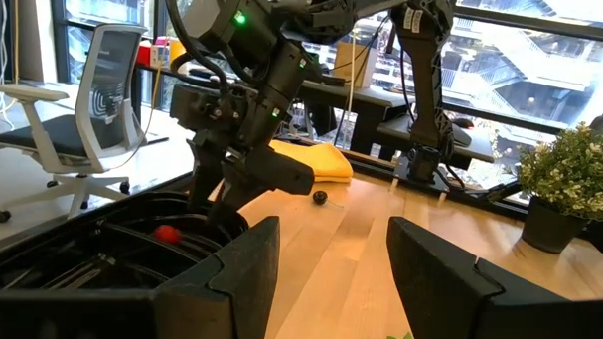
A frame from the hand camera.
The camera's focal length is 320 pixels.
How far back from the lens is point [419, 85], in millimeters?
Depth: 585 millimeters.
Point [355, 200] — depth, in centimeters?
Close to 61.3 centimeters.
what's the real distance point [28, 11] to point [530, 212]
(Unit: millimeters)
4680 millimeters
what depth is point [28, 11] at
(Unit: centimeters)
It's about 342.5 centimeters away.
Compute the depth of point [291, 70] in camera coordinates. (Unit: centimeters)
The camera is 32.2 centimeters from point [291, 70].
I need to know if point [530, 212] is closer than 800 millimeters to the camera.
Yes
